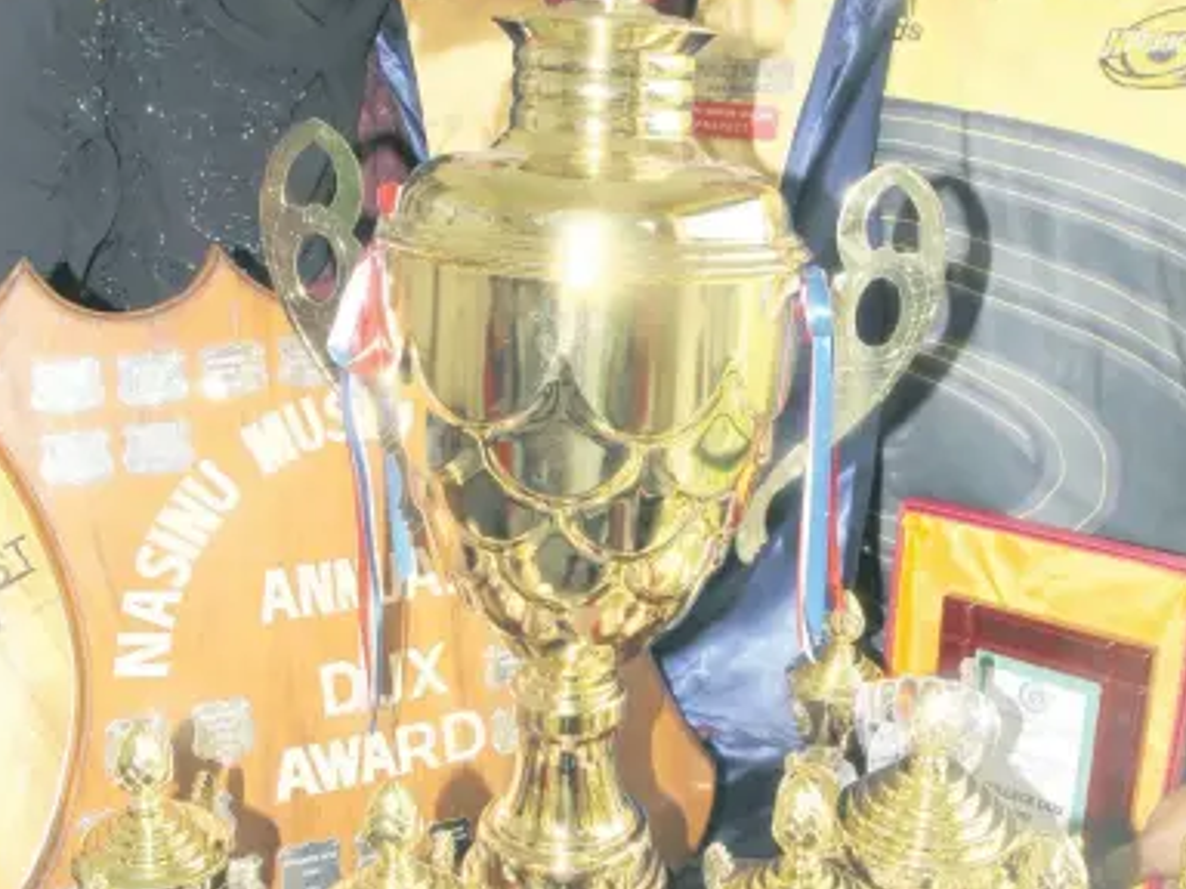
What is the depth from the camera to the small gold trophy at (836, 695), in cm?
96.3
